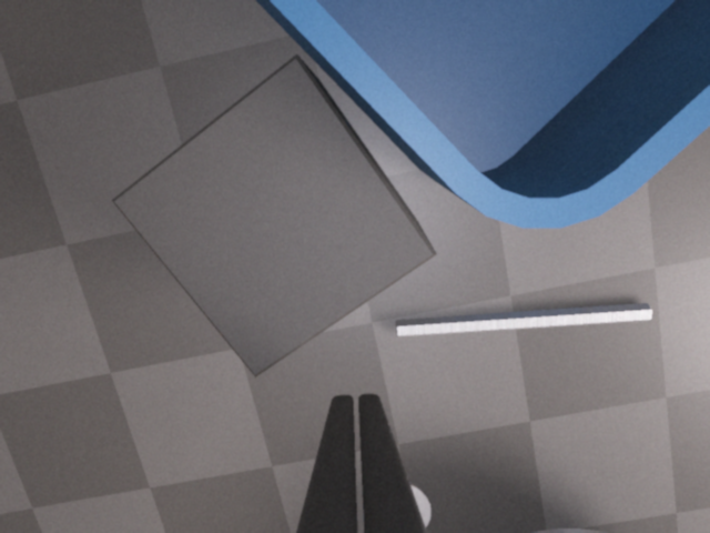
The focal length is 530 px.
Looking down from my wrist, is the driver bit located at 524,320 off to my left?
No.

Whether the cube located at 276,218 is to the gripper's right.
No.

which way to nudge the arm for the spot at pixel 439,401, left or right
right

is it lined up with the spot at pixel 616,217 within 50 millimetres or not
No.

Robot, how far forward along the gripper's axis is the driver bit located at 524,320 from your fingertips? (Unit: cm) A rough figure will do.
4

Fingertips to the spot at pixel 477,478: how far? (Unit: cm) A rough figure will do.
8

